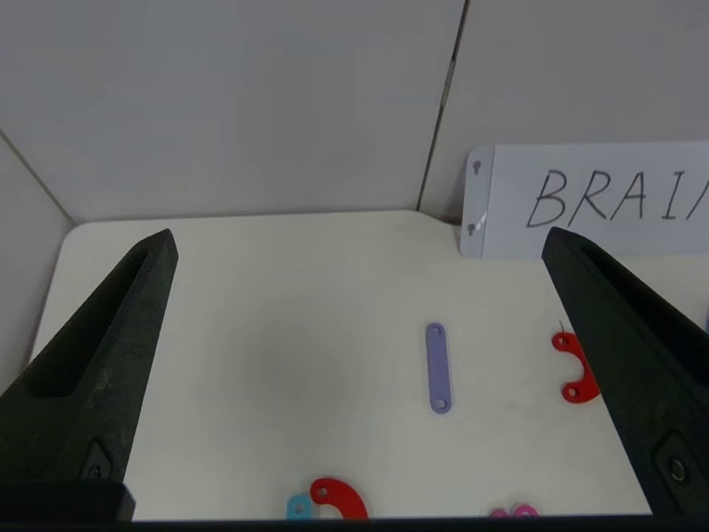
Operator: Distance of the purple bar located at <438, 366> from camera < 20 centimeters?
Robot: No
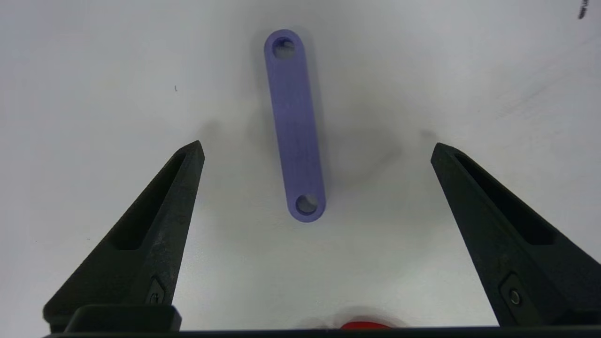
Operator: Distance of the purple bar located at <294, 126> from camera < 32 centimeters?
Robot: Yes
